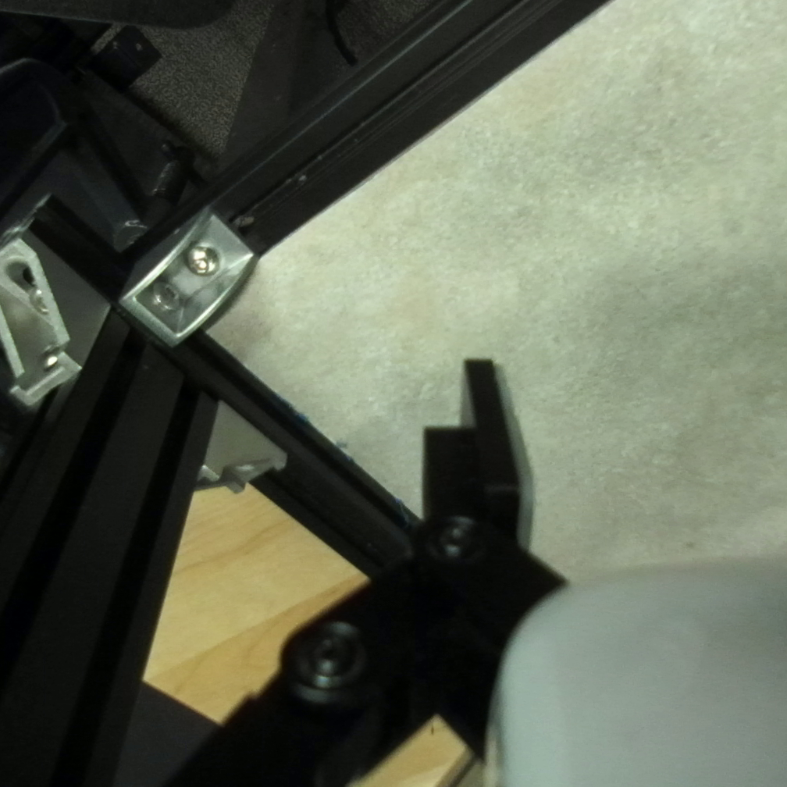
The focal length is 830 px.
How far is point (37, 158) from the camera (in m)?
0.296
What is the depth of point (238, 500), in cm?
29.3
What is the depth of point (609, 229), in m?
0.227
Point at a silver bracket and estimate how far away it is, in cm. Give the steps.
Pixel: (189, 275)
Edges: (141, 322), (232, 231)
Size in the image = sqrt((232 - 141)^2 + (322 - 231)^2) = 129 px
Actual size ≈ 3.4 cm
Depth = focal length * actual size / size in the image = 830 * 3.4 / 129 = 21.9 cm
